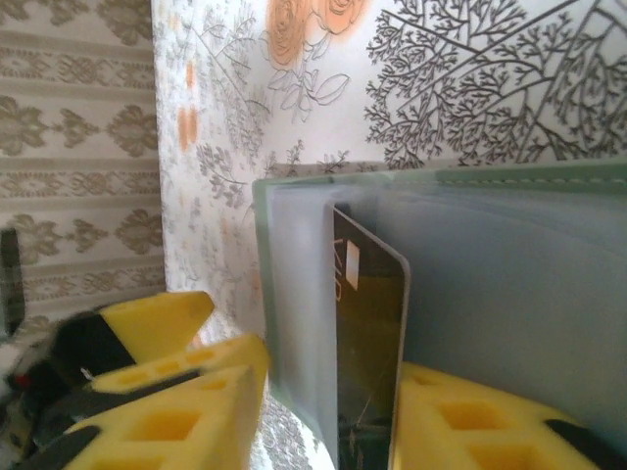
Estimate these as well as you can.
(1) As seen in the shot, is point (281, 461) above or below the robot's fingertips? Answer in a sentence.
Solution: In the shot, point (281, 461) is below the robot's fingertips.
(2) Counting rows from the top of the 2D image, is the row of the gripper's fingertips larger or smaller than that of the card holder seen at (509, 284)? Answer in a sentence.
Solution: The row number is larger for the gripper's fingertips.
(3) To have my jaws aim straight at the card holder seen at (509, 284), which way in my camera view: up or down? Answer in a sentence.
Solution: Camera frame says up.
